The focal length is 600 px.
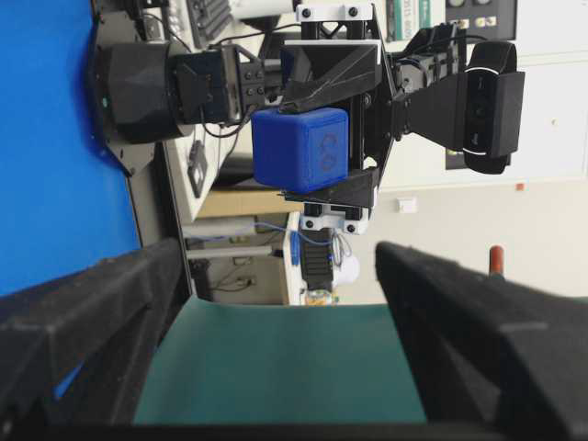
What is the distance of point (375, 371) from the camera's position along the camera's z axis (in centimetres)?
82.7

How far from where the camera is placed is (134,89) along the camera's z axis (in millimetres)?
717

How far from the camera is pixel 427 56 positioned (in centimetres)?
63.1

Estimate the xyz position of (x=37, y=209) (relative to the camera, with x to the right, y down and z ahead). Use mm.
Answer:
(-250, -19, 590)

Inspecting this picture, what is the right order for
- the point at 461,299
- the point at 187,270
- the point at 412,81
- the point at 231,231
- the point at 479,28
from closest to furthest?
the point at 461,299
the point at 412,81
the point at 187,270
the point at 231,231
the point at 479,28

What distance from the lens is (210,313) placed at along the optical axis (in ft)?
3.218

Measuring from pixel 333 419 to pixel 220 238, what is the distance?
205.0cm

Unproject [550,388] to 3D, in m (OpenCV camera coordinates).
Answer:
(0.034, 0.021, 0.078)

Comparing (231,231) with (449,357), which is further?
(231,231)

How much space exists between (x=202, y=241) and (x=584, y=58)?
7.112ft

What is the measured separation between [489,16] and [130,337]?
3376mm

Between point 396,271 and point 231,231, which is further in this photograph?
point 231,231

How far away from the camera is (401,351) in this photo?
2.879 ft

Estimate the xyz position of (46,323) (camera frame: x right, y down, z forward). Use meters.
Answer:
(-0.037, 0.015, 0.092)

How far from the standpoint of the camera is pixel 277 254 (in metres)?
2.505

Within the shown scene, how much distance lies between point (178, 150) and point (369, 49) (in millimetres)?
850

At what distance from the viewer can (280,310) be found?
0.996 metres

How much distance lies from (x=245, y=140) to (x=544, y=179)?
168.3cm

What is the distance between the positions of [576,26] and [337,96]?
322.3 centimetres

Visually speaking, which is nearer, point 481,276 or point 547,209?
point 481,276

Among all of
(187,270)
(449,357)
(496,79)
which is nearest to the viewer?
(449,357)

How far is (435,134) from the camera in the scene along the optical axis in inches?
16.56

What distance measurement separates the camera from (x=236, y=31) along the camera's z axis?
1.765m
